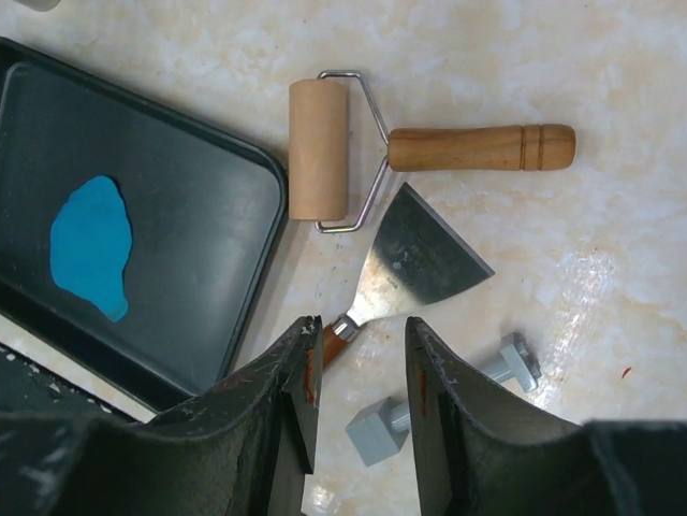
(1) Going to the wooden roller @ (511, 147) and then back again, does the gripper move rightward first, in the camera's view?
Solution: Yes
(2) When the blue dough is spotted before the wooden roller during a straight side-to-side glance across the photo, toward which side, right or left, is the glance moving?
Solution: Right
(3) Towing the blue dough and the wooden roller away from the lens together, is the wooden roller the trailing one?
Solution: Yes
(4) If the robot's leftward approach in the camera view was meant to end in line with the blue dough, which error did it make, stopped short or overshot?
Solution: Stopped short
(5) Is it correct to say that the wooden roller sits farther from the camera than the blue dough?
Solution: No
